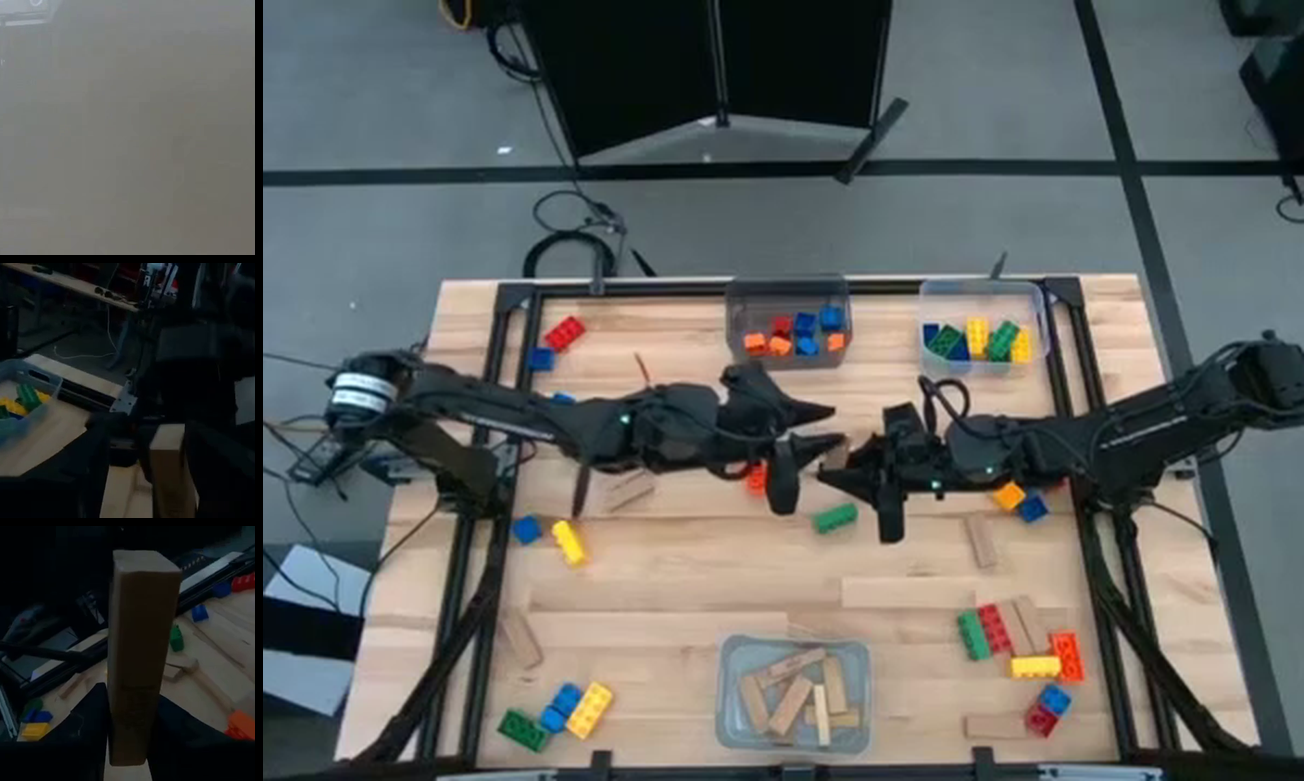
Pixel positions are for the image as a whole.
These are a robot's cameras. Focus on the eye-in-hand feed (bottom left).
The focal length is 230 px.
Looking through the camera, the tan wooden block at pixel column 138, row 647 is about 66 millimeters away.
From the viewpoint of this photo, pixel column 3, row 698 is 556 millimeters away.
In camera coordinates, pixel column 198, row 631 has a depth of 521 millimeters.
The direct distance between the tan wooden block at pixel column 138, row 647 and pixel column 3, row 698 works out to 598 millimeters.
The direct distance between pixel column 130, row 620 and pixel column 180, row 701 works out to 351 millimeters.
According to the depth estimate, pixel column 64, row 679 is 615 millimeters from the camera.
